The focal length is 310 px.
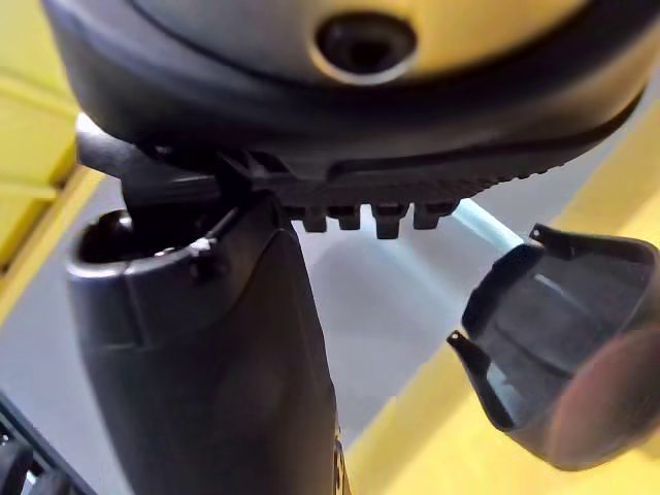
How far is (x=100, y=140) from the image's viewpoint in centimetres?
6.2

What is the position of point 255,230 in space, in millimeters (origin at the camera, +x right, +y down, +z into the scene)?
(-16, -5, 61)

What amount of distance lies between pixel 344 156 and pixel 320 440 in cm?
6.6

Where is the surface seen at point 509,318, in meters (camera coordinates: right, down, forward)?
(0.118, 0.044, 0.211)

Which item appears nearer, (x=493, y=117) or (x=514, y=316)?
(x=493, y=117)

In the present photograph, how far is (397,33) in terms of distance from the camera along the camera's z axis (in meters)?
0.045

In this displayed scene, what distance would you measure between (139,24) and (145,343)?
4.7cm

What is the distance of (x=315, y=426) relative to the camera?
7.2 centimetres

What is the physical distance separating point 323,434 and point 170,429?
0.122ft

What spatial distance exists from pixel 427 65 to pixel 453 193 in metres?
0.037

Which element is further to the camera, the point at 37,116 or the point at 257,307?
the point at 37,116

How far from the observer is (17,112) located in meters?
0.227

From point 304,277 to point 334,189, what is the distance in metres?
0.023

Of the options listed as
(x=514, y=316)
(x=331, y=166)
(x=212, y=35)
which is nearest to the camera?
(x=212, y=35)

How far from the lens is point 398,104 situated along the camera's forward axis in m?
0.051

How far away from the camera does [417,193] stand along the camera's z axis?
0.078 meters

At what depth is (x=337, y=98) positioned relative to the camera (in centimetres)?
5.1

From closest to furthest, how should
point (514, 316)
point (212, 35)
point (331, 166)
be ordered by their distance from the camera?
point (212, 35) → point (331, 166) → point (514, 316)

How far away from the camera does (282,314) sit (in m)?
0.064

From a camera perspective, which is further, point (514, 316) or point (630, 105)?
point (514, 316)

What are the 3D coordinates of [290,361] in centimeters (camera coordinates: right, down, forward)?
(-1.0, 2.3, 6.5)

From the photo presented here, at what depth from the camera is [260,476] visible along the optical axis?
0.060 meters

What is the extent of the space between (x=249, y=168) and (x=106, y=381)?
4.6 centimetres
